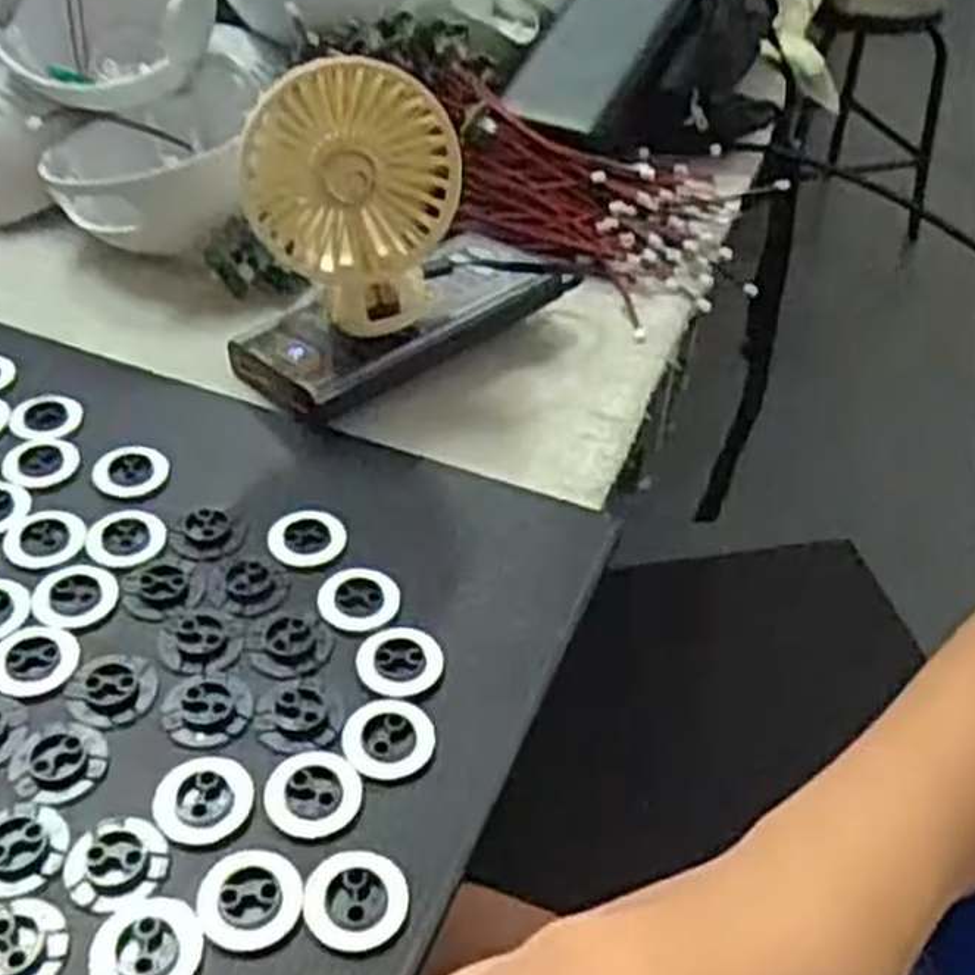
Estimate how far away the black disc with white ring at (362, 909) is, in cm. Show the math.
Endpoints: (302, 903), (409, 903)
Physical span ≈ 3.0 cm
Apparent span = 409 - 302 = 107 px
Focal length ≈ 1150 px
Distance = focal length × physical span / apparent span = 1150 × 3.0 / 107 = 32.2 cm
